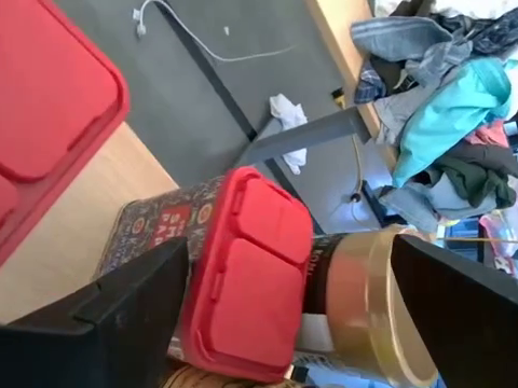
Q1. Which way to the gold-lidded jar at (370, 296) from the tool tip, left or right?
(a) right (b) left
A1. (a) right

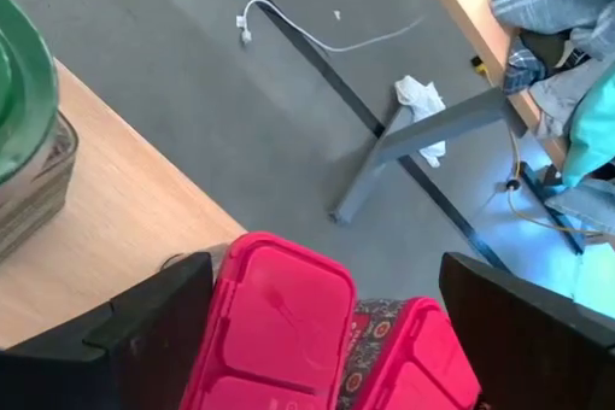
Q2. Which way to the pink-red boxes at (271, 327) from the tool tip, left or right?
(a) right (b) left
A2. (b) left

